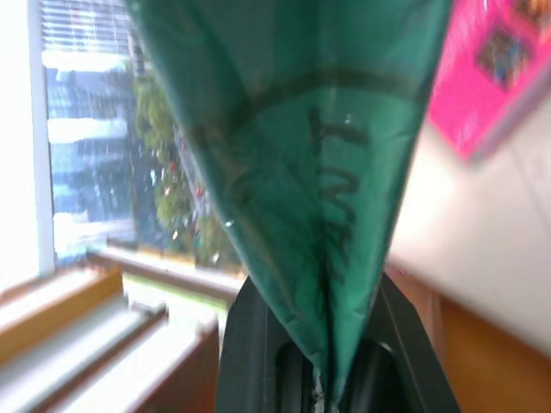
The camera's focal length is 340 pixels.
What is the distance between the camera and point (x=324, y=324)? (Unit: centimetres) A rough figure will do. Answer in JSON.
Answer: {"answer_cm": 6}
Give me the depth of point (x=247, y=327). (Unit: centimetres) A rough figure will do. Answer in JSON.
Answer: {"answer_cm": 6}
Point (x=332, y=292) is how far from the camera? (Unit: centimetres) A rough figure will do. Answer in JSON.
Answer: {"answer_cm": 6}
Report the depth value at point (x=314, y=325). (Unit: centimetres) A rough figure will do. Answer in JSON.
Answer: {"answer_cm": 6}
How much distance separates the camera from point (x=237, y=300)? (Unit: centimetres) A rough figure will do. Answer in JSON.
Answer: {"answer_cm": 7}
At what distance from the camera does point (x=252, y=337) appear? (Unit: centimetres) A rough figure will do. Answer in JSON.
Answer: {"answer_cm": 6}
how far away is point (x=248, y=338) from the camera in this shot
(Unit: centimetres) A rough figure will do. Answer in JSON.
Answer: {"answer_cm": 6}
